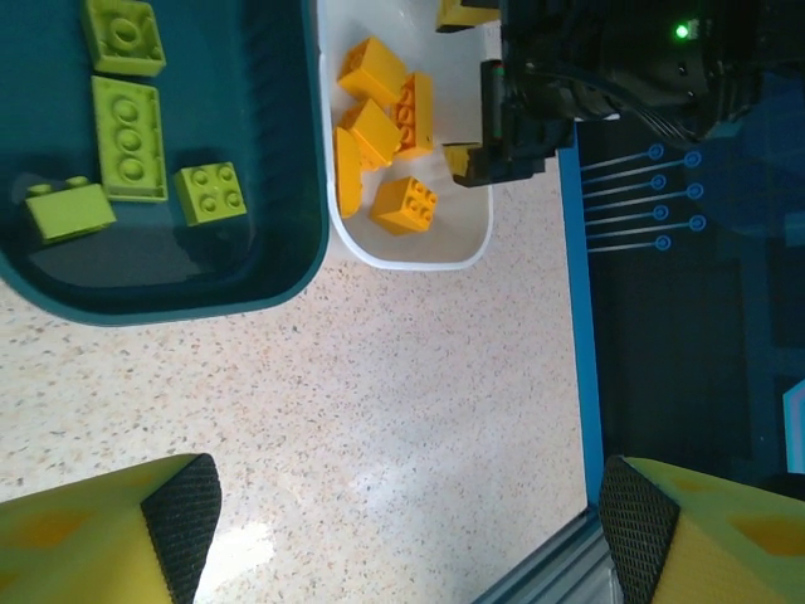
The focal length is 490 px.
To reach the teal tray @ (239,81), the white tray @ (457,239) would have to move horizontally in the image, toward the left.
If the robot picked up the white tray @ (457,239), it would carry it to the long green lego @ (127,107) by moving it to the left in the frame.
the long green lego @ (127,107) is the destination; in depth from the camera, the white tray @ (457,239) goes closer
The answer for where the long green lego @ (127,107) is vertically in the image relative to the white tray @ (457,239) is up.
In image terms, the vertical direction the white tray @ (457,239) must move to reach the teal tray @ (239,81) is up.
